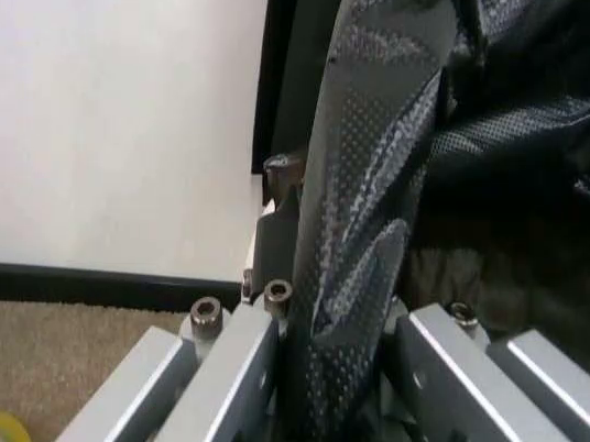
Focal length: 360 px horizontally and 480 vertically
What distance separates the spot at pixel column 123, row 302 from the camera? 20.0 inches
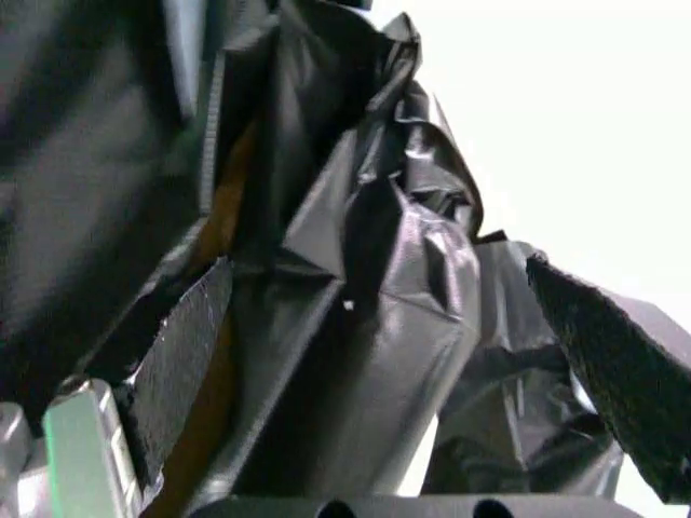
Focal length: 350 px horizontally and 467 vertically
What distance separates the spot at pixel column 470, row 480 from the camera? 14.7 inches
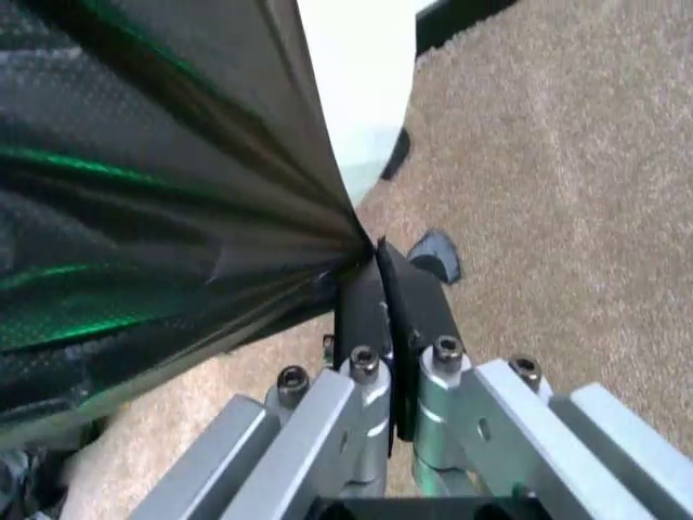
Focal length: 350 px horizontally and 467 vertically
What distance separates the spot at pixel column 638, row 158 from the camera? 13.2 inches
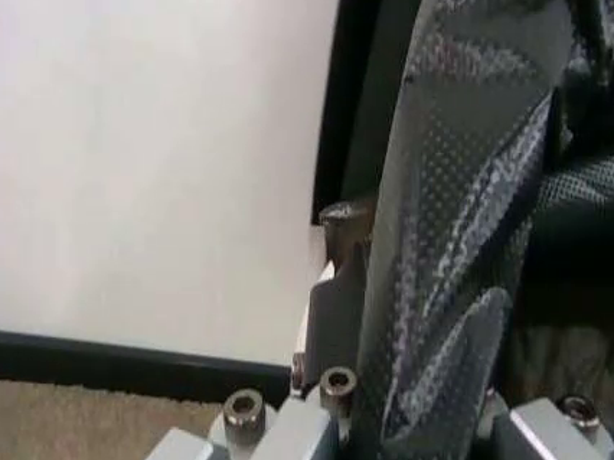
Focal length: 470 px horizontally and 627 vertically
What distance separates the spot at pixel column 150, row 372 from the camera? 20.1 inches
